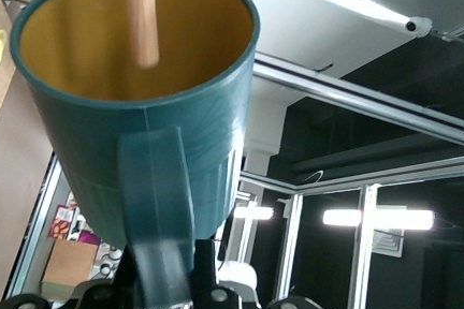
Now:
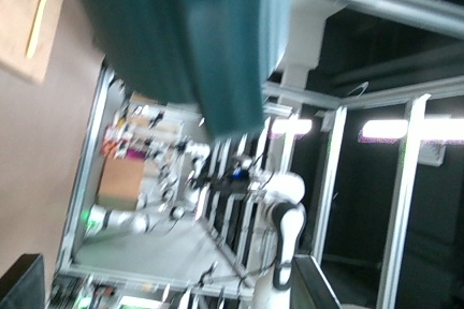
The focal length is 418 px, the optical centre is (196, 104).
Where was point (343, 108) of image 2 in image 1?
[299, 196]
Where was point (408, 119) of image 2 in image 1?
[362, 207]
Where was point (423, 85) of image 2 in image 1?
[376, 173]
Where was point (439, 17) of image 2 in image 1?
[379, 107]
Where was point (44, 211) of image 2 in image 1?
out of view
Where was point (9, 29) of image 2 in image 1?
out of view
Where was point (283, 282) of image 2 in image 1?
out of view
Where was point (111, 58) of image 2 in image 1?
moved
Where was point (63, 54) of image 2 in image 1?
[11, 125]
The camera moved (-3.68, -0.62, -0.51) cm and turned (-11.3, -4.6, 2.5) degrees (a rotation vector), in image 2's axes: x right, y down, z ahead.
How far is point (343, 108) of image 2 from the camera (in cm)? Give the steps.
Same point in image 1: (299, 196)
Lens distortion: small
With the camera's turn undone = (299, 196) rotated by (11.3, 4.6, -2.5) degrees = (335, 108)
Shift in x = 335 − 343 = -8 px, too small to triangulate
Depth by eye ≈ 199.7 cm
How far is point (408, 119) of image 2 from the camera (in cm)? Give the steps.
Same point in image 1: (362, 207)
Lens distortion: small
With the camera's turn undone = (362, 207) rotated by (11.3, 4.6, -2.5) degrees = (400, 117)
Shift in x = 400 − 408 = -8 px, too small to triangulate
Depth by eye ≈ 151.5 cm
